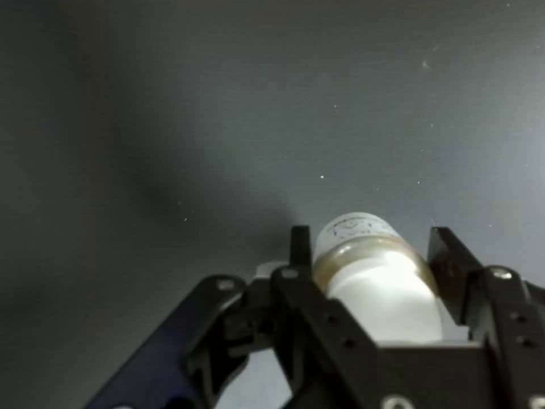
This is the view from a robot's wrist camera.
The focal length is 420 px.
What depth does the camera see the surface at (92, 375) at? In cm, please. 25.8 centimeters from the camera.
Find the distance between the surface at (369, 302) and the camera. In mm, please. 140 millimeters.
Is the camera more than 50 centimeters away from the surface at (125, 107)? no
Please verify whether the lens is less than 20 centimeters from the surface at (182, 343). yes
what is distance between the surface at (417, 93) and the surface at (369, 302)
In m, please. The distance is about 0.339 meters.
